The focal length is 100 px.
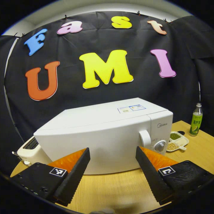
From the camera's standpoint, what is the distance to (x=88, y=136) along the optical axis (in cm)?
20.1

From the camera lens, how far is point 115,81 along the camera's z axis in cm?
60.6

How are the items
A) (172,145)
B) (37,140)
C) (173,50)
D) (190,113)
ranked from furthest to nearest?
(190,113)
(173,50)
(172,145)
(37,140)

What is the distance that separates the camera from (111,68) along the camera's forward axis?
0.594m

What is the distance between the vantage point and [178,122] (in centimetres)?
53.8

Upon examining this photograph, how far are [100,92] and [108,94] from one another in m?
0.054

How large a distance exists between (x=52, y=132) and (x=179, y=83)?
890mm

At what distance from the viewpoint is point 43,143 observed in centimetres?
20.3

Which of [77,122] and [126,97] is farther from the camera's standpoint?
[126,97]

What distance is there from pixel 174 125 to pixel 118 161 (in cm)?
51.0

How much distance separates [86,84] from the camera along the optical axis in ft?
1.931

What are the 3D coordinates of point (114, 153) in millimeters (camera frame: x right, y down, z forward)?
(19, 140, 221)

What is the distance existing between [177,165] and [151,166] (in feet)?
0.104

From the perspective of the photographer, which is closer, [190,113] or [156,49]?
[156,49]

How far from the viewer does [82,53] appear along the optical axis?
558mm

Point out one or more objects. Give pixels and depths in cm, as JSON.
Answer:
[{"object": "closed microwave oven", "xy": [106, 133], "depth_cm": 20.1}]

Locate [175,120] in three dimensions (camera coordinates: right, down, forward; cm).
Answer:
(59.2, 13.3, 66.2)

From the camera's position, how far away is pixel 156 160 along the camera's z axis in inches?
3.57
